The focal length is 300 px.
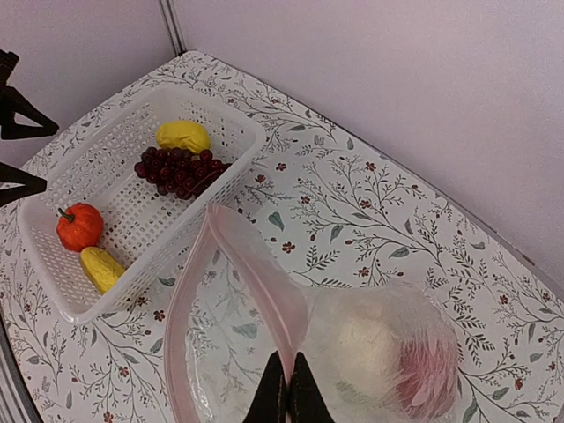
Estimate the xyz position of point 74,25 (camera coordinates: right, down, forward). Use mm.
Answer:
(-493, -436, 497)

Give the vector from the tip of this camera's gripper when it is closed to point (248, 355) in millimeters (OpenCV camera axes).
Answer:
(-44, 123, 239)

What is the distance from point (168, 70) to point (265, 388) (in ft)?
2.581

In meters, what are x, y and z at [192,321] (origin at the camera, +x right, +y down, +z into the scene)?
(-0.117, 0.143, 0.357)

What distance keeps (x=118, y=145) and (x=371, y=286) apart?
455mm

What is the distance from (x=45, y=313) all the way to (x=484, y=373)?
65.3cm

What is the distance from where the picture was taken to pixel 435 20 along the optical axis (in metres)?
0.284

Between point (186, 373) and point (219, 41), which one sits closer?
point (186, 373)

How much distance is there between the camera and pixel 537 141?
0.913 ft

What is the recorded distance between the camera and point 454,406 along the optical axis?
0.276 metres

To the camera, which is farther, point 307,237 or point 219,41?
point 219,41

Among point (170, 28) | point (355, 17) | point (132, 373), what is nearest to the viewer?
point (132, 373)

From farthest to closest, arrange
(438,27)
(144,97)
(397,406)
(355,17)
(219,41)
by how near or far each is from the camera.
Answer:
(219,41)
(144,97)
(355,17)
(438,27)
(397,406)

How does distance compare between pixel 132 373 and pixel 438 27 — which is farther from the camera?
pixel 132 373

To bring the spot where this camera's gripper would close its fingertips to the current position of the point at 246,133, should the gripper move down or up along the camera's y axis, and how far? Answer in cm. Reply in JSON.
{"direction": "up", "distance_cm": 15.6}

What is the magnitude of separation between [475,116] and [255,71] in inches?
18.35

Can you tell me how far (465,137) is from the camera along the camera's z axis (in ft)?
1.197

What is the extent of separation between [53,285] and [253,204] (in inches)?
11.97

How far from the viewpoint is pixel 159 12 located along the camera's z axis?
25.50 inches

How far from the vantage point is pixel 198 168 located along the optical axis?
414mm

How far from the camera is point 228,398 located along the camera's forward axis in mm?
303

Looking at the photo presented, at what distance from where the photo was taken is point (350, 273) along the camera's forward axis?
38.3 cm

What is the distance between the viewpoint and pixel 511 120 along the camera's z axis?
293 millimetres

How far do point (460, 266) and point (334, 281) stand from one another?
188mm

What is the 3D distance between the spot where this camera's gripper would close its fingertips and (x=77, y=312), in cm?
29.4

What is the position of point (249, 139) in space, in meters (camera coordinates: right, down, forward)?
(-0.045, -0.095, 0.400)

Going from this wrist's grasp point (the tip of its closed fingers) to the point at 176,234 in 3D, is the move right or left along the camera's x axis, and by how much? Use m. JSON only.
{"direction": "left", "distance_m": 0.119}
